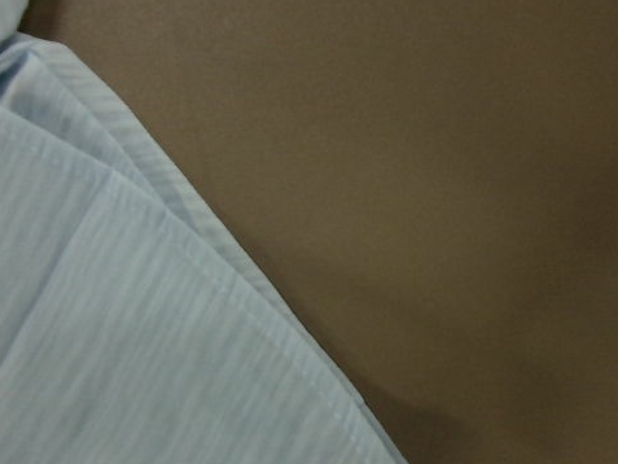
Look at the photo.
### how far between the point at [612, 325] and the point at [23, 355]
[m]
0.172 metres or so.

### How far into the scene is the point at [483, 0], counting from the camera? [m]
Looks like 0.177 metres.

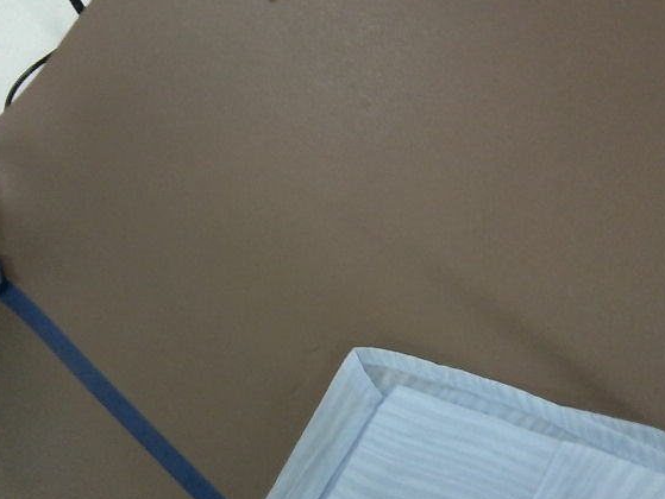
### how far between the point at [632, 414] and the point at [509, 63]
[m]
0.143 metres or so.

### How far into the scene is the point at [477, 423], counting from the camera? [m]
Looks like 0.213 metres.

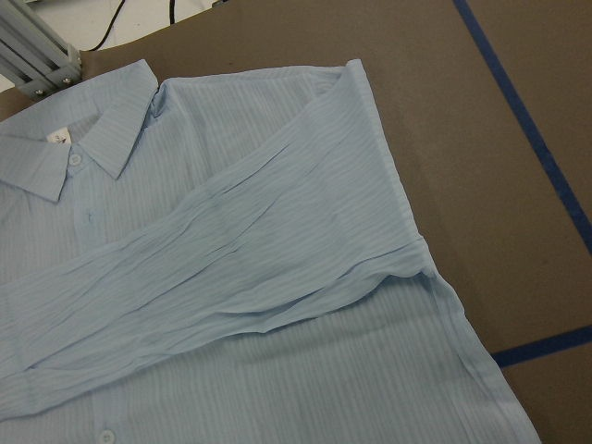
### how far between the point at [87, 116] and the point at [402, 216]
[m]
0.332 metres or so.

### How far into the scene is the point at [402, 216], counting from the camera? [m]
Looks like 0.313 metres.

